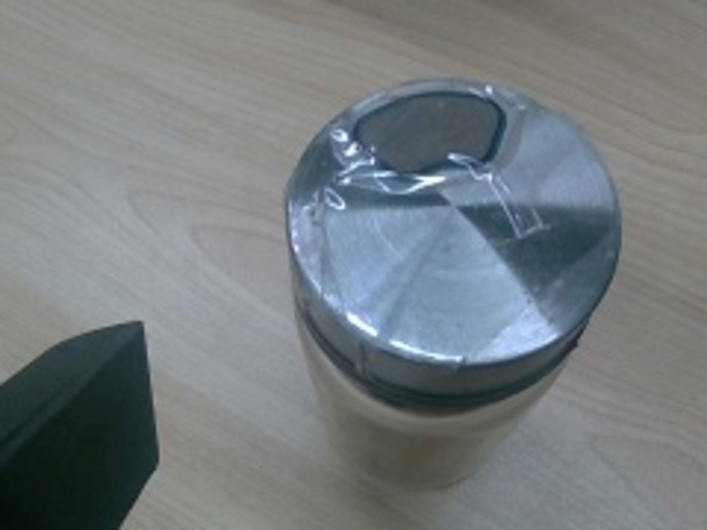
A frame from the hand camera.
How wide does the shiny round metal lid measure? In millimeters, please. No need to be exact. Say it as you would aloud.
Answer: Fifty millimetres
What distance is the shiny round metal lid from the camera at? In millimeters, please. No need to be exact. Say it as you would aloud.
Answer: Ninety-eight millimetres
